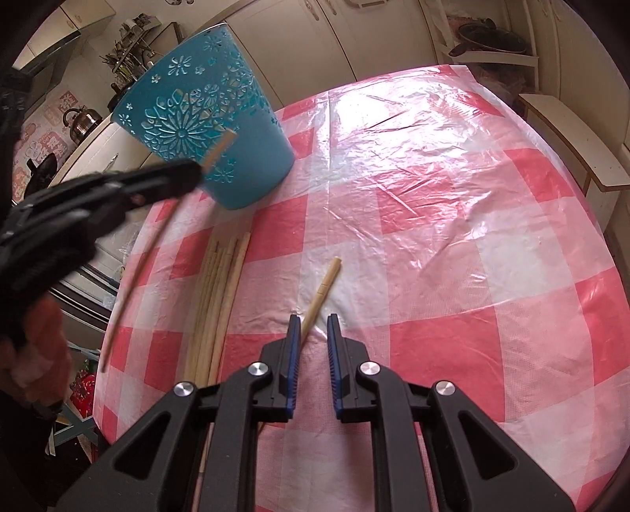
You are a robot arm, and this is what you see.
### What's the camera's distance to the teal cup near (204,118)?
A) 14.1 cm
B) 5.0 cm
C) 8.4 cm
A

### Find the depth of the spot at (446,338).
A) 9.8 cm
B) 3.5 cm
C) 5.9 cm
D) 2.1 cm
A

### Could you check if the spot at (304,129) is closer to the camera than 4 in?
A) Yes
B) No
B

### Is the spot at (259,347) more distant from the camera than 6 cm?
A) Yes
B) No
A

